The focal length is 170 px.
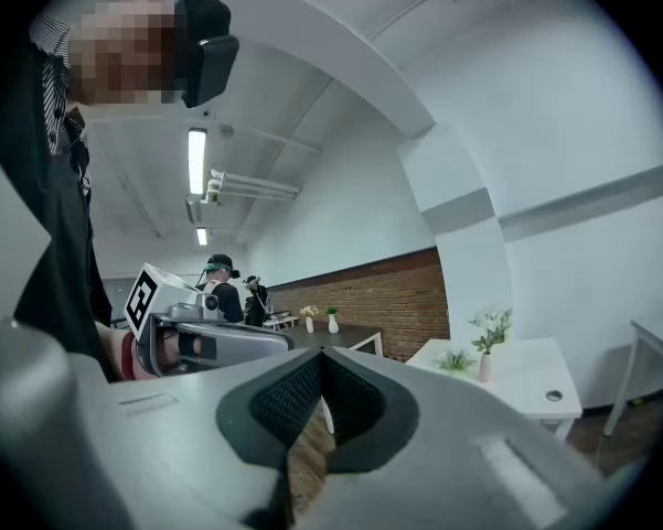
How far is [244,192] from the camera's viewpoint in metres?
2.301

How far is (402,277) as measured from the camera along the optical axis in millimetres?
1450

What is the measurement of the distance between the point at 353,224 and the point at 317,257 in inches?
28.71

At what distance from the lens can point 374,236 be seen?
1.491 meters

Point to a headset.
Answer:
[234,273]

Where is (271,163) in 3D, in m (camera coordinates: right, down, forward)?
(-0.853, -1.475, 2.115)

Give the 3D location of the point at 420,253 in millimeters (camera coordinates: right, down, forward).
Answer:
(744, -91, 1301)

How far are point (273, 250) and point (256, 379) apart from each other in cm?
352.4

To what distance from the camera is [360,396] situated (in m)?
0.068

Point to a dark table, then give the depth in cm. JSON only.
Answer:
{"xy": [344, 339], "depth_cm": 149.2}

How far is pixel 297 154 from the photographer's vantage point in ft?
6.725

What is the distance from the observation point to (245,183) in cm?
202.2

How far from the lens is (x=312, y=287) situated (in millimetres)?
2590

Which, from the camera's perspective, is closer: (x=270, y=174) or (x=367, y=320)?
(x=367, y=320)

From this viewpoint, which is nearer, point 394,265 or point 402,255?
point 402,255

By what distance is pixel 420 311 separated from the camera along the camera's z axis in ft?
4.322

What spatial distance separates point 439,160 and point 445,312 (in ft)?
3.574

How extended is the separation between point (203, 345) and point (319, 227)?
2.073 metres

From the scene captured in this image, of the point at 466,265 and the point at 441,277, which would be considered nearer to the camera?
the point at 466,265
